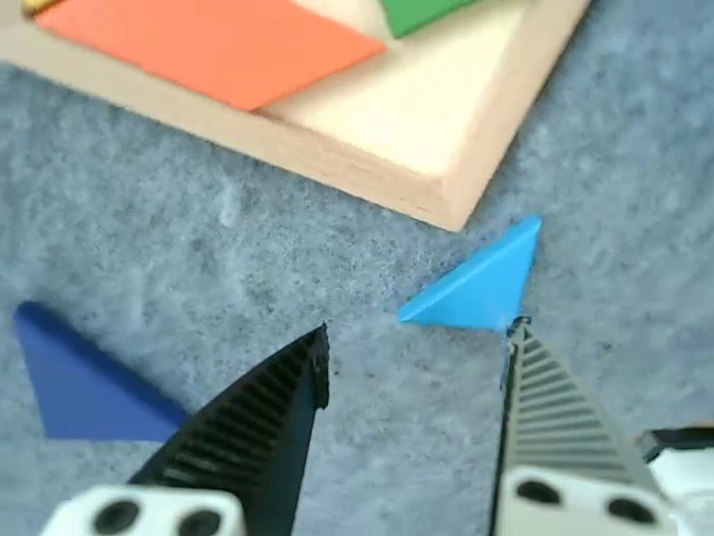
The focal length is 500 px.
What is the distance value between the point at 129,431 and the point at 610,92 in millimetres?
166

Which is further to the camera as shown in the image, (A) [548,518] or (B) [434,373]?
(B) [434,373]

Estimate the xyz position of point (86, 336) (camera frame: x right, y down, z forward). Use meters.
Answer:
(-0.082, 0.020, 0.153)

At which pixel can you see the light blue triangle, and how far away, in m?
(481, 285), 0.134 m

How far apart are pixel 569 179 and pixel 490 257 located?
0.03 metres

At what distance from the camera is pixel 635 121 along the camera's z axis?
125 millimetres

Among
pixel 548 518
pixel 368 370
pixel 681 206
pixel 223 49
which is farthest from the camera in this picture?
pixel 368 370

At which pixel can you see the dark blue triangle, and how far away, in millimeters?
(78,385), 150 millimeters

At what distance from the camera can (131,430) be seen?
15.8cm

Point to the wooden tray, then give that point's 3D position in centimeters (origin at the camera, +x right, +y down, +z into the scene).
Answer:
(447, 184), at (2.3, -2.1, 12.6)

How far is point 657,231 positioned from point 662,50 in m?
0.05

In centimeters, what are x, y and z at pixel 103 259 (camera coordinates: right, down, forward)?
(-7.1, -0.3, 14.1)

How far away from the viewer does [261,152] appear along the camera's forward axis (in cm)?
12.0

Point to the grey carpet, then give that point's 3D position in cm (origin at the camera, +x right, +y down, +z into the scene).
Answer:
(626,134), at (6.7, -3.4, 12.7)

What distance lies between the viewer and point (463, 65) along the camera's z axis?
11.7 cm

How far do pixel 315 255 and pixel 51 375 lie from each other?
8.6 centimetres

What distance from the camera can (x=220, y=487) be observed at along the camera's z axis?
8.0cm

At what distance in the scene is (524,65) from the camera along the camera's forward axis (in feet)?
0.37

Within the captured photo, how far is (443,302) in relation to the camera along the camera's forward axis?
136mm

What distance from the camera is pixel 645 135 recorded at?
0.417ft

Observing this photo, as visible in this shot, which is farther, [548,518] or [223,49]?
[223,49]
